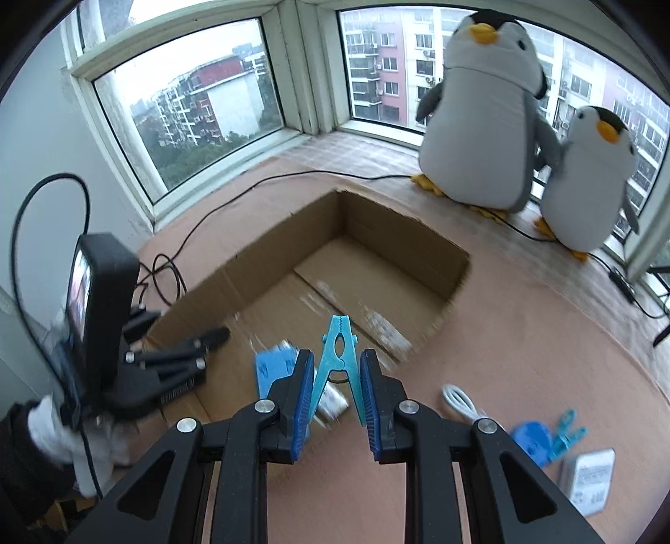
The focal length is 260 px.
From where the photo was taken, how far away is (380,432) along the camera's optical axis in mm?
70

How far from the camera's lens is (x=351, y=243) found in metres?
0.30

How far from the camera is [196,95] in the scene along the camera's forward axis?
34.0 cm

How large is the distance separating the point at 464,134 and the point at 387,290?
223 mm

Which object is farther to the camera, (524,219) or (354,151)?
(354,151)

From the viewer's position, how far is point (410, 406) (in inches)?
3.01

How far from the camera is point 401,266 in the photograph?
263 millimetres

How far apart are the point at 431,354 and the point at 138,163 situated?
0.56m

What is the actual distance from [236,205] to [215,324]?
230mm

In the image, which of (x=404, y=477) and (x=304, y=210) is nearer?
(x=404, y=477)

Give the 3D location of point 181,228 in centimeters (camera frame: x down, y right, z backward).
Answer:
(-10.8, -26.8, -38.1)

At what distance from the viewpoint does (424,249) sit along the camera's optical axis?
0.23m

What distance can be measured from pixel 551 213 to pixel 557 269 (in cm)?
7.9

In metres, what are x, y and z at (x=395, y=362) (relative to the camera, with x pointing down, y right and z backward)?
(0.061, 0.050, -0.210)

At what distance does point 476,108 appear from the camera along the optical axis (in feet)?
0.71

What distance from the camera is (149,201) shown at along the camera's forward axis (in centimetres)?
38.8

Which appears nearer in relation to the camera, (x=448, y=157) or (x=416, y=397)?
(x=416, y=397)
